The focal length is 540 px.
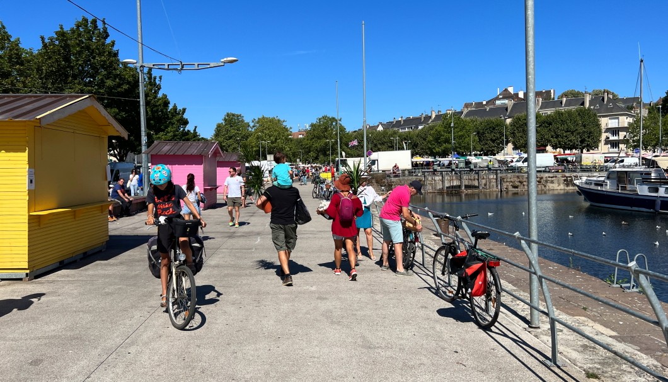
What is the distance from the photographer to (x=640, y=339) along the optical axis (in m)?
5.76

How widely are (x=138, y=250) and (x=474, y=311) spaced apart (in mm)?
7813

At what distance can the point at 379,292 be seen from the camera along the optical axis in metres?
7.54

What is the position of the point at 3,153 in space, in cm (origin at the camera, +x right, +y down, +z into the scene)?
(-498, -57, 809)

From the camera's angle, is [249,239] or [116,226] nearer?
[249,239]

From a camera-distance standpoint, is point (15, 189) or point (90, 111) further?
point (90, 111)

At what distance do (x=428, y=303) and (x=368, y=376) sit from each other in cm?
266

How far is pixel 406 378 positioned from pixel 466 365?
628 mm

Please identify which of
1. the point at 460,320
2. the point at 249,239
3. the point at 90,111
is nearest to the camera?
the point at 460,320

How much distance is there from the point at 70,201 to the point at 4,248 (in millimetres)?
1772

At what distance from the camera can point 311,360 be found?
476cm

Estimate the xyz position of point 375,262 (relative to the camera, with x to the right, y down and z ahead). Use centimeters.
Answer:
(78, 134, 1000)

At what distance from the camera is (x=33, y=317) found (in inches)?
242

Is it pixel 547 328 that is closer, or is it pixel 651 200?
pixel 547 328

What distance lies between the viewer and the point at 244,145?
15.1 m

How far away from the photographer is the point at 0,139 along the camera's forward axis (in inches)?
318

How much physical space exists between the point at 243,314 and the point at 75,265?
189 inches

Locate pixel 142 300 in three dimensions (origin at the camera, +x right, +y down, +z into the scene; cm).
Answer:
(-249, 142, 696)

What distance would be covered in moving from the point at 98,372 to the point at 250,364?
124 centimetres

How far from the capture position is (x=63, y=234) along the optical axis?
9219 millimetres

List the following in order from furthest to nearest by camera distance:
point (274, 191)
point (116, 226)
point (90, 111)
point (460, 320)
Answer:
1. point (116, 226)
2. point (90, 111)
3. point (274, 191)
4. point (460, 320)

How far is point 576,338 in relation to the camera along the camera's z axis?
5422 mm

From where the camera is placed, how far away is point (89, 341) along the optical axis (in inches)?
207
